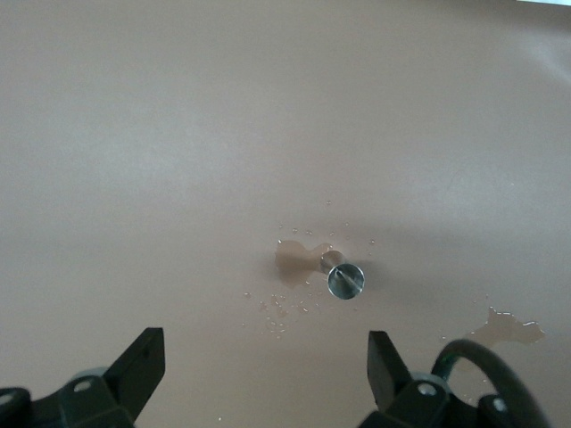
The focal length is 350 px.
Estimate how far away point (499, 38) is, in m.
0.543
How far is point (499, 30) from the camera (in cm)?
54.2
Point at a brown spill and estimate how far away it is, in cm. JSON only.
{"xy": [296, 262], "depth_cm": 55.9}
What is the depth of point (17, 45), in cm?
51.4
